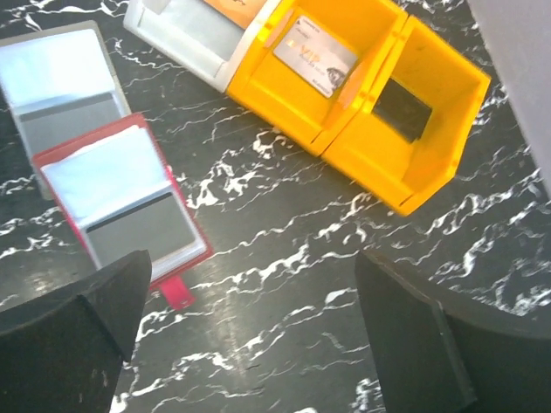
Could you tell me how far apart point (216, 165) and point (538, 159) really are? I need it in centimetres.
45.8 cm

How distant is point (20, 101) from point (367, 239)? I need it in centimetres.
38.2 cm

What's the additional depth of point (142, 104) compared with point (20, 101)? I need it in centimetres.
5.2 cm

Estimate the camera's range to point (263, 48). I need it in centimetres.
37.8 cm

Tell me the distance from the viewpoint to point (216, 165). I need it in centimetres.
40.2 cm

Does point (157, 35) or point (538, 159) sit farther from the camera?
Point (538, 159)

